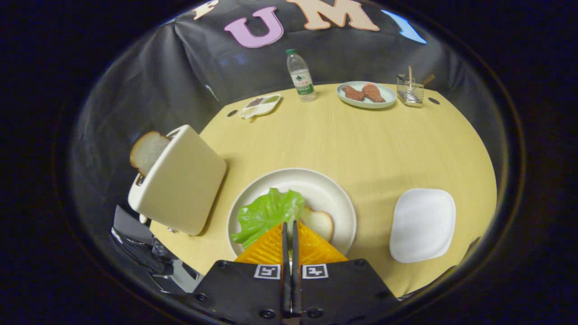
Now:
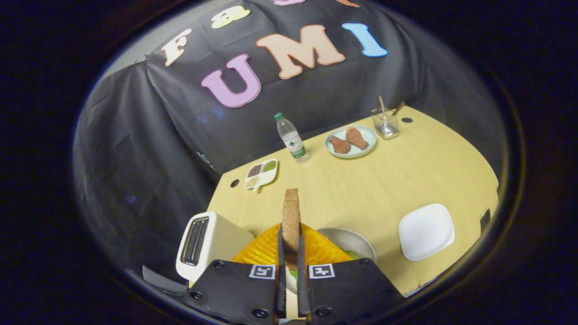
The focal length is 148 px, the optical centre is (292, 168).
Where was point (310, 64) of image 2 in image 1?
[340, 23]
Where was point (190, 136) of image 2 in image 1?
[201, 71]
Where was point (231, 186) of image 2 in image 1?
[228, 115]
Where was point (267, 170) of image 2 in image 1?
[267, 102]
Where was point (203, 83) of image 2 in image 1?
[226, 28]
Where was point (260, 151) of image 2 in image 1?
[268, 89]
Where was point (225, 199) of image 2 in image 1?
[217, 127]
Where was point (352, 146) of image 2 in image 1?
[366, 98]
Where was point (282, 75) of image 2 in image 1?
[307, 26]
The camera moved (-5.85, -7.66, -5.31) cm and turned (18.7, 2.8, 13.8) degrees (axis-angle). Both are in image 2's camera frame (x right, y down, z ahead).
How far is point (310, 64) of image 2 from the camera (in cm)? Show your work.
Same point in image 1: (340, 23)
Lens distortion: too large to triangulate
Depth by eye ~ 55.5 cm
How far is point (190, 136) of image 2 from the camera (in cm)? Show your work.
Same point in image 1: (201, 71)
Lens distortion: too large to triangulate
Depth by eye ~ 74.1 cm
